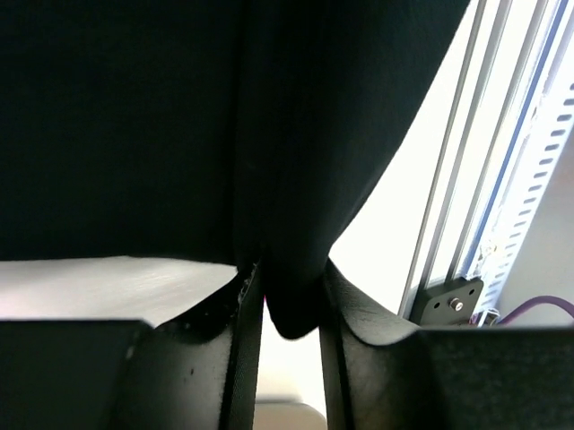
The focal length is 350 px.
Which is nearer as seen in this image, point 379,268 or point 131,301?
point 131,301

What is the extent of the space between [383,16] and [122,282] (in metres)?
0.154

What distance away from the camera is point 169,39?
129 millimetres

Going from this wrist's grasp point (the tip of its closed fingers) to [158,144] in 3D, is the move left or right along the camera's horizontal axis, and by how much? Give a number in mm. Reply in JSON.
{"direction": "left", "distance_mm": 54}

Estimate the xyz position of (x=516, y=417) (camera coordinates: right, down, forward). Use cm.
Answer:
(1.9, 1.7, 3.0)

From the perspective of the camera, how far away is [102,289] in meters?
0.156

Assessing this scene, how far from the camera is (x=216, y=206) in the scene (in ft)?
0.543

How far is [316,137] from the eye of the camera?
5.42 inches

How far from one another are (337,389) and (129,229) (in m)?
0.112

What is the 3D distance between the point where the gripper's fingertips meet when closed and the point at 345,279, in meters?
0.038

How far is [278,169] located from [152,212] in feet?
0.193

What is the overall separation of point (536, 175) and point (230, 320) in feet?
0.921

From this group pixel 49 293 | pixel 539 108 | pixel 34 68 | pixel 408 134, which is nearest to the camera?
pixel 34 68

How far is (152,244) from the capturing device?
0.159 metres

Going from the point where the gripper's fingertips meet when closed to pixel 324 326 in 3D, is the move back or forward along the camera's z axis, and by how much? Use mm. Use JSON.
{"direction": "back", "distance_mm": 26}

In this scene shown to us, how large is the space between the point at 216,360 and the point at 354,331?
0.030 meters

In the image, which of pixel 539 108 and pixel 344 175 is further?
pixel 539 108

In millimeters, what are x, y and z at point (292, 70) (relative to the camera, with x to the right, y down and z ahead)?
(0, -59, 142)

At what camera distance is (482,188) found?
9.75 inches

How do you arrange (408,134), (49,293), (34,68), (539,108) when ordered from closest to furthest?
(34,68)
(49,293)
(408,134)
(539,108)

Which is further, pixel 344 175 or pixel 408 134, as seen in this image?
pixel 408 134

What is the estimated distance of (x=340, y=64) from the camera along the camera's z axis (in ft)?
0.422

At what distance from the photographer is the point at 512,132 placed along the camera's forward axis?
0.761 ft

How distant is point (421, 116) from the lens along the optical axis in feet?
0.636

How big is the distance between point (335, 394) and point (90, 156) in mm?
122

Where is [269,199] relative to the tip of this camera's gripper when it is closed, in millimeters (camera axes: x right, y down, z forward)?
(-8, -26, 9)

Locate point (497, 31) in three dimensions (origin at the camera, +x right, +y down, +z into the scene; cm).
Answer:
(11.1, -10.0, 18.8)
